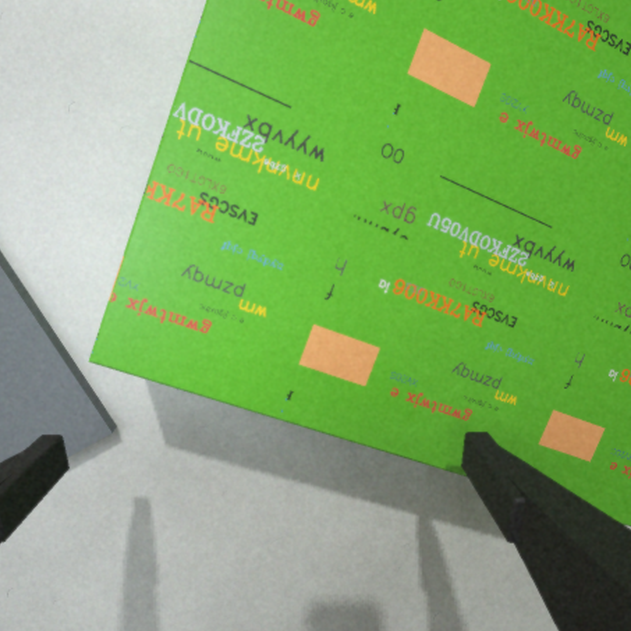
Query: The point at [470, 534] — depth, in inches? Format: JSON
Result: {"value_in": 7.6}
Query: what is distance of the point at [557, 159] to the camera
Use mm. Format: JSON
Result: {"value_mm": 127}
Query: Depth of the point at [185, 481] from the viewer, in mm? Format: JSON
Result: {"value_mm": 163}
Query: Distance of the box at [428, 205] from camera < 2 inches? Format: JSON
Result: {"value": false}
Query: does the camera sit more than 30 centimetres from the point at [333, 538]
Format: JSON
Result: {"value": false}
